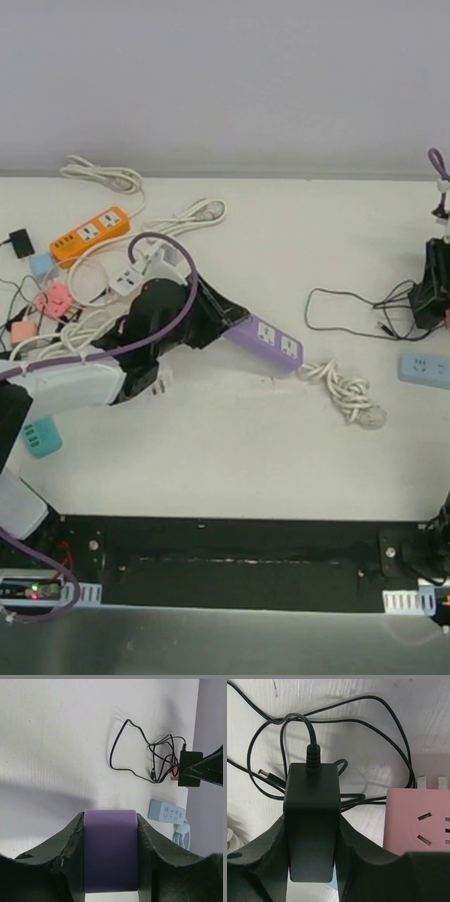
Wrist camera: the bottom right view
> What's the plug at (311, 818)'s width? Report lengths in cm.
Around 3.1 cm, I'd say.
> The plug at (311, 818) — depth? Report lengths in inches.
Roughly 4.4 in from the viewpoint.
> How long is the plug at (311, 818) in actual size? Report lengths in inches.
3.9 in end to end.
